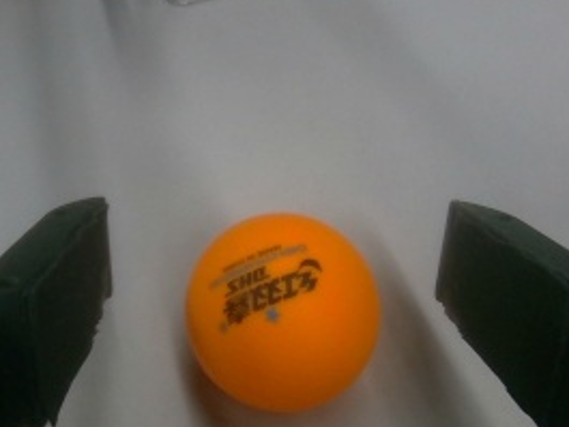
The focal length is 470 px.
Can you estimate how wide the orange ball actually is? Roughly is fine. 36 mm
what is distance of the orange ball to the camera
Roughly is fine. 78 mm
